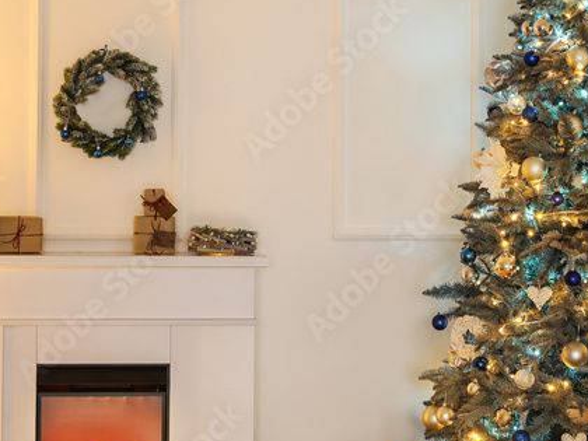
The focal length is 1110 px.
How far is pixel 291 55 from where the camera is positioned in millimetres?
5023

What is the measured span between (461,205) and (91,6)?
1857mm

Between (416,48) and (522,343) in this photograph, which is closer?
(522,343)

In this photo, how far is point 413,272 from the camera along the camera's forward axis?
5014 millimetres

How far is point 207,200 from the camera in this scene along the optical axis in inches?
194

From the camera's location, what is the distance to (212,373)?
4.64 metres

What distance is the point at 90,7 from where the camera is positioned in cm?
492

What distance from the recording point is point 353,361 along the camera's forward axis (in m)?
4.94

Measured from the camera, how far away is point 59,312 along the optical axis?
4.56 metres

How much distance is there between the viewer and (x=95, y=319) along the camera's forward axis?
459 centimetres

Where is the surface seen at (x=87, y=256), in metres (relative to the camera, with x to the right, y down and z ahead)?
(-0.86, 0.15, 4.59)

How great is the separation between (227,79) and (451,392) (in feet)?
5.56

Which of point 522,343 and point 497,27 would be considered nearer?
point 522,343

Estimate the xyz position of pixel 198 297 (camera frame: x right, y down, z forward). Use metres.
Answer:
(-0.40, 0.32, 4.66)

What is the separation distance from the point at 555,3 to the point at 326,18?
3.46 ft

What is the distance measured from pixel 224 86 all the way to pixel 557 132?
148cm

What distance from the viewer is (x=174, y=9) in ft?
16.3

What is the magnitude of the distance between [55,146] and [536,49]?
2.05 m

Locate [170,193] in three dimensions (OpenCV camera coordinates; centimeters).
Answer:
(-55, -12, 491)

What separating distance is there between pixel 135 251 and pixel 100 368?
521 millimetres
